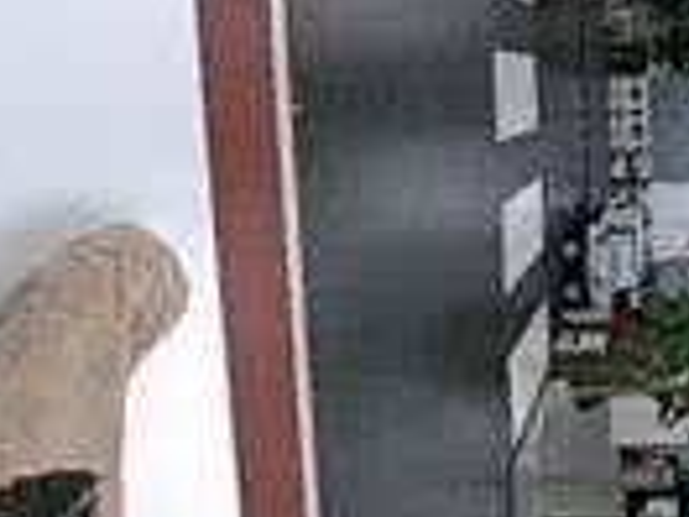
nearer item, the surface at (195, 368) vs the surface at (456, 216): The surface at (195, 368)
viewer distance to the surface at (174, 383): 60 cm
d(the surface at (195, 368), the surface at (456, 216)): 504 cm
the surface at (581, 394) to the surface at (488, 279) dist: 299 cm
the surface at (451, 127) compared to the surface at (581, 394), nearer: The surface at (451, 127)
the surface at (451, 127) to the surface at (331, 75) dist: 183 cm
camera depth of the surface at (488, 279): 626 cm
